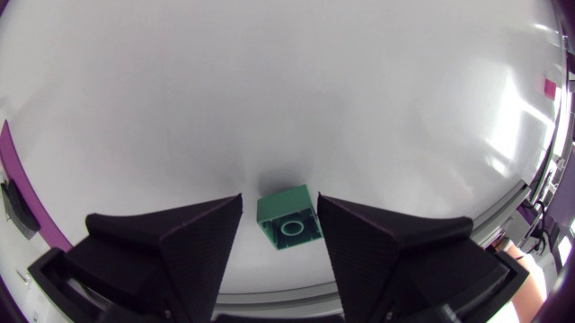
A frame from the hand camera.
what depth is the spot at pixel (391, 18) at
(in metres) Approx. 0.082 metres.
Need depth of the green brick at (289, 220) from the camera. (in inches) Approx. 4.2 inches.
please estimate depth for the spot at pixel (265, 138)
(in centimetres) Approx. 11.0 centimetres.
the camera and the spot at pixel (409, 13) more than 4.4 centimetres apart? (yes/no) Yes.
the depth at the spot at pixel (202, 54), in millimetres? Approx. 87 millimetres.
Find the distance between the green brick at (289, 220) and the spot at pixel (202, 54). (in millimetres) Approx. 98 millimetres.
